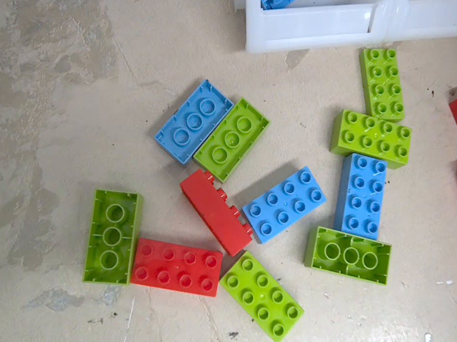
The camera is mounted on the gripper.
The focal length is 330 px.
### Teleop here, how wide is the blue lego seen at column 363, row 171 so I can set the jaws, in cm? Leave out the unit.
3.7

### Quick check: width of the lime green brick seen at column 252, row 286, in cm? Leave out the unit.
3.1

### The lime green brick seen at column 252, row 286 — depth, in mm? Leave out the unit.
252

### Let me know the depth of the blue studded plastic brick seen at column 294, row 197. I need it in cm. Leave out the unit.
26.5

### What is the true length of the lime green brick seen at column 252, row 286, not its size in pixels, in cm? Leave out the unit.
6.3

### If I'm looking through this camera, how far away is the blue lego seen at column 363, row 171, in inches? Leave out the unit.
10.8

